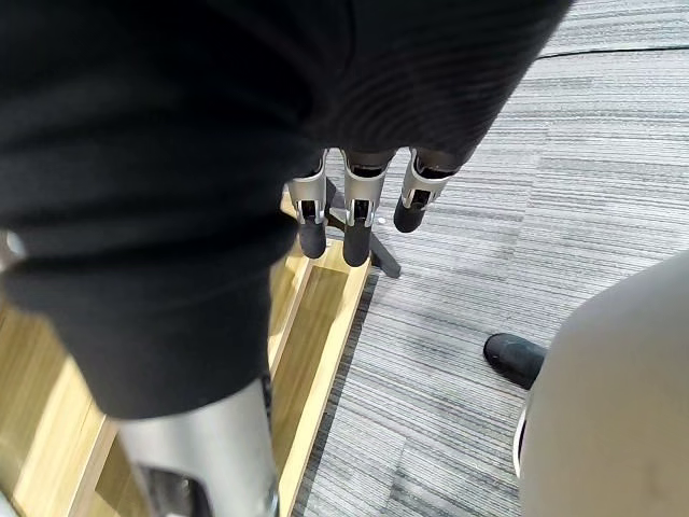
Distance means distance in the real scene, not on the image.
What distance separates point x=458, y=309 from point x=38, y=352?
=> ~55.7 cm
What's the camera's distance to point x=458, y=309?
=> ~56.3 cm
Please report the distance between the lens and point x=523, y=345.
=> ~49.6 cm
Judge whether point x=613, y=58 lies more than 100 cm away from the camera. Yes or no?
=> no
